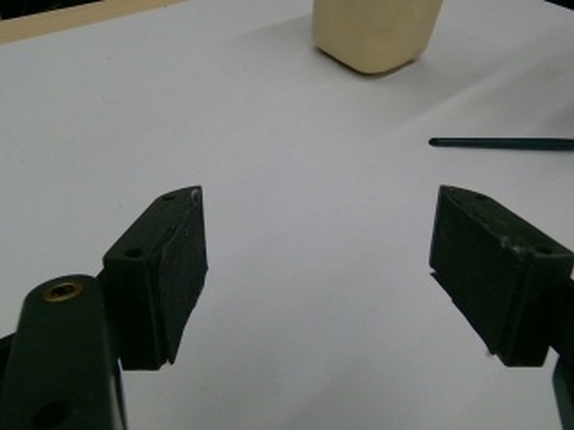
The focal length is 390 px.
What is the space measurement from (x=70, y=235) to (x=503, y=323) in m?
0.199

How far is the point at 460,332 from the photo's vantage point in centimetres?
17.5

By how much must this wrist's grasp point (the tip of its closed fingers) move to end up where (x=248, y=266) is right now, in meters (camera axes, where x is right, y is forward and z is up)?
(-0.026, 0.086, -0.030)

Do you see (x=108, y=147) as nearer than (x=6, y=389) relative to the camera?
No

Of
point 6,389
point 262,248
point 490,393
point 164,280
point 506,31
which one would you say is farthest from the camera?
point 506,31

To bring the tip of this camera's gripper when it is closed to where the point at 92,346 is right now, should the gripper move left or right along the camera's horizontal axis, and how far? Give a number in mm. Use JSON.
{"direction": "left", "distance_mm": 36}

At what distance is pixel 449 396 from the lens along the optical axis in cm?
15.6

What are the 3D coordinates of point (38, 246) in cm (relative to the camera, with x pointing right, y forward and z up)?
(-12.4, 19.6, -1.6)

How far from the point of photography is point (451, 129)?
0.918ft

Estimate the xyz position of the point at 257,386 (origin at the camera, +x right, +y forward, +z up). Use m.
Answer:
(-0.012, 0.156, -0.069)

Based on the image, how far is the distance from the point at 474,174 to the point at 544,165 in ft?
0.181

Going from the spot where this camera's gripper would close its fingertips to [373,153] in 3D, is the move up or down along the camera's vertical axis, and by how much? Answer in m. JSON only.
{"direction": "up", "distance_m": 0.037}

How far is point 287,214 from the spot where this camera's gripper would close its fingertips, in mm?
111

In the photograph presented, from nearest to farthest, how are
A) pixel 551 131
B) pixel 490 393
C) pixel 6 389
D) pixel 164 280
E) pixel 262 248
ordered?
pixel 6 389
pixel 164 280
pixel 490 393
pixel 262 248
pixel 551 131

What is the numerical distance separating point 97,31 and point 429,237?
0.338 metres

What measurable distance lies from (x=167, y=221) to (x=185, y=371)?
0.319ft

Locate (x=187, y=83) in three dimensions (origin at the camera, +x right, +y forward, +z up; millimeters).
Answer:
(-77, 304, 102)

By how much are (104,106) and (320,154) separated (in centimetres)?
15.7

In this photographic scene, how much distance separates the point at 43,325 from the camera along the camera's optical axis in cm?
6.3

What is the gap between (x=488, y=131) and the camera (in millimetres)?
281

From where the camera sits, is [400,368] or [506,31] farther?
[506,31]

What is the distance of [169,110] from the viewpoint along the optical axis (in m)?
0.279

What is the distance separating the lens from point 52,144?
24.8 centimetres

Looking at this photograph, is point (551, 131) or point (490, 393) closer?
point (490, 393)

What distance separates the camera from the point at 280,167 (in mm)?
244

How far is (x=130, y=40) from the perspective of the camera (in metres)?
0.346

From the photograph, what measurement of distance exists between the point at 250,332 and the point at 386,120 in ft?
0.615
